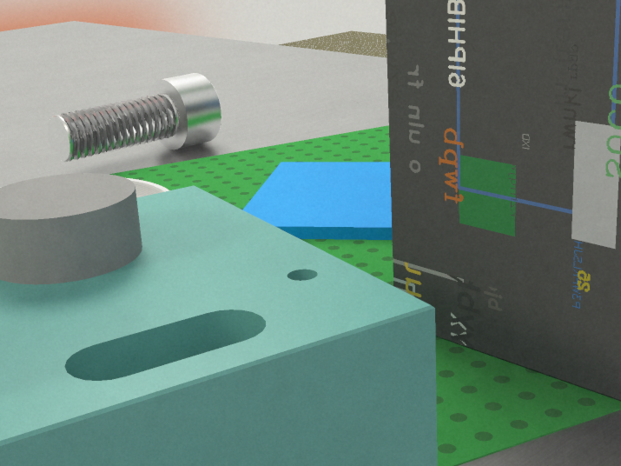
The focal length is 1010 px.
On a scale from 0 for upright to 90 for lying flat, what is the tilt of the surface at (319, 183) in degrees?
90

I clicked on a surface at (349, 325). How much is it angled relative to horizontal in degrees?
1

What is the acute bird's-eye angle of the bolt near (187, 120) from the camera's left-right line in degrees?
42

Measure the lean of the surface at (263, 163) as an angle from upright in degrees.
90

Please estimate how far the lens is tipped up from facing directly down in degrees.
71

